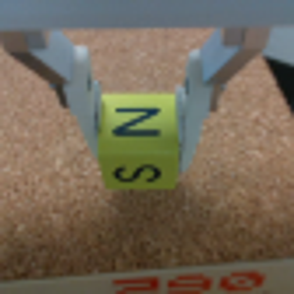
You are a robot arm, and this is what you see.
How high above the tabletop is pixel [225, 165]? approximately 0 millimetres
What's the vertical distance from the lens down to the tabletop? approximately 172 millimetres
